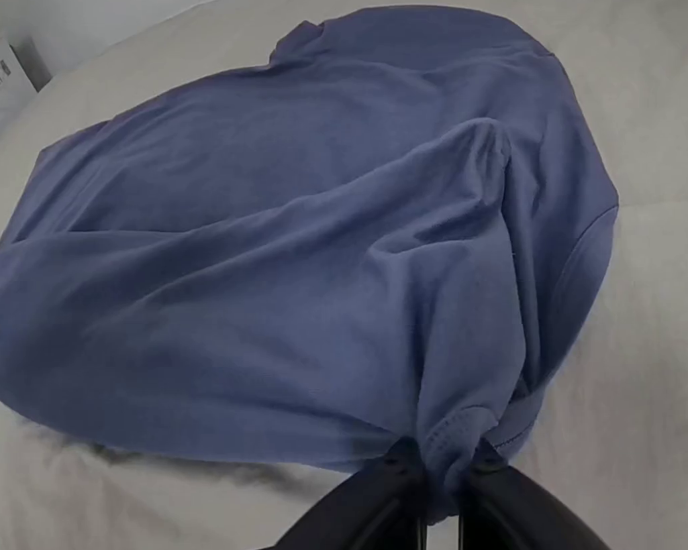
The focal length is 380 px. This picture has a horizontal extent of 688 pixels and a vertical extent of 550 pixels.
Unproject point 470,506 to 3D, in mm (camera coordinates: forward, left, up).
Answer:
(75, -27, -55)

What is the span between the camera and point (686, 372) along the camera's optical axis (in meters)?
0.11

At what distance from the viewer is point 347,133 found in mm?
236

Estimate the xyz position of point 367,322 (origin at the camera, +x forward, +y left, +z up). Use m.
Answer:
(0.161, -0.010, -0.020)

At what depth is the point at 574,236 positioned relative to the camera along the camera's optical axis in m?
0.15

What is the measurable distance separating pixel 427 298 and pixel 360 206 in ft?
0.21

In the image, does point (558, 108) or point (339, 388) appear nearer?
point (339, 388)

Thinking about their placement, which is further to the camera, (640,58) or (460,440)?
(640,58)

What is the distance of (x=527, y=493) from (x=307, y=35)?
368mm

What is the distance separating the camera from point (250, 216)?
21.7 centimetres

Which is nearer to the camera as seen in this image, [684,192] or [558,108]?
[684,192]

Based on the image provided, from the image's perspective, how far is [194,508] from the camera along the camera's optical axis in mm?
152

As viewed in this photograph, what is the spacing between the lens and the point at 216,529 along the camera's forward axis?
0.472 ft

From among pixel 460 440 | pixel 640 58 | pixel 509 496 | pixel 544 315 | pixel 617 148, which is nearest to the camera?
pixel 509 496

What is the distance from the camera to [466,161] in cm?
18.2

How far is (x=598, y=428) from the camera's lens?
0.12 meters

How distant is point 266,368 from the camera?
0.559 feet

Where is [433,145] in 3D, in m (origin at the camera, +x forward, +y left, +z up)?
(0.188, -0.044, 0.068)

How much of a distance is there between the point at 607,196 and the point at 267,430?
20.0 cm

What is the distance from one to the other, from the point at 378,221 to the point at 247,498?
0.14 metres

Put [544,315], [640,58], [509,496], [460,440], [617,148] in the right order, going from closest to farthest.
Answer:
[509,496] < [460,440] < [544,315] < [617,148] < [640,58]

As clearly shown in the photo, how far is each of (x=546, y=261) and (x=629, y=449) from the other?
0.293 ft

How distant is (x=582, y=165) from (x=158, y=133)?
0.35 meters
